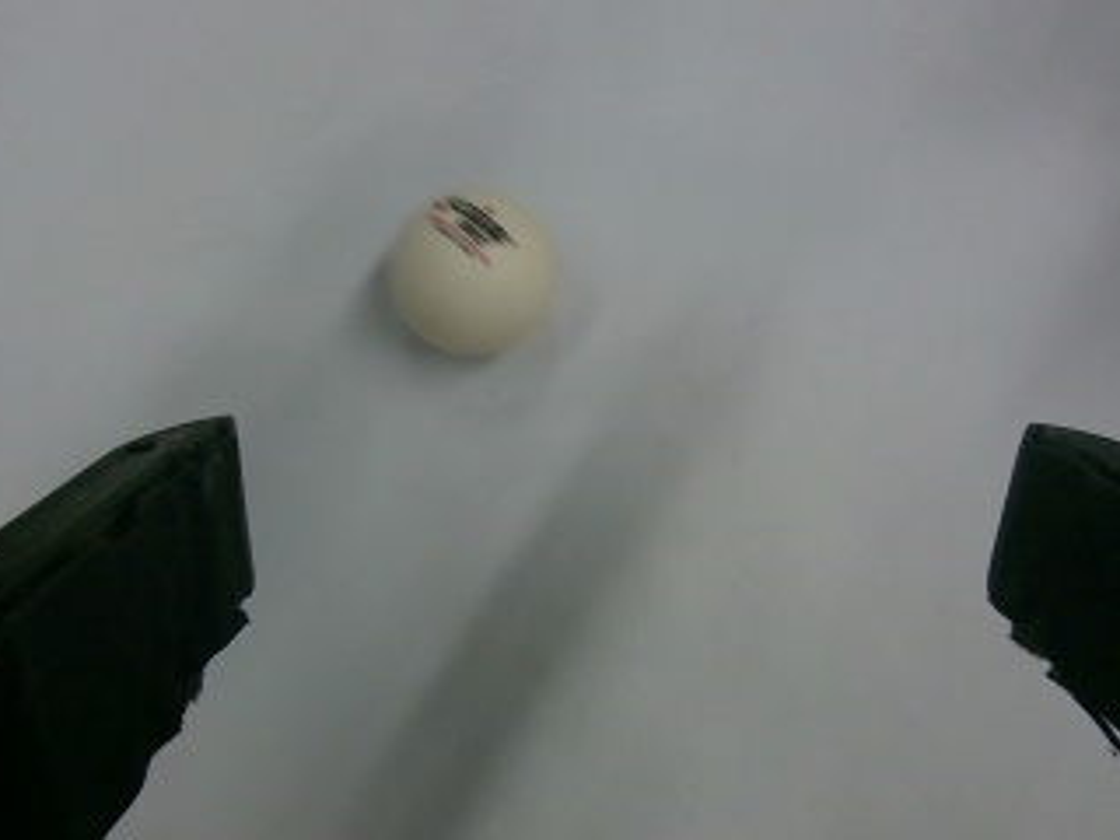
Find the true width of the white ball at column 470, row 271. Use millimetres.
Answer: about 38 mm
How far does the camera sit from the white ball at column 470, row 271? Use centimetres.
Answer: about 16.7 cm
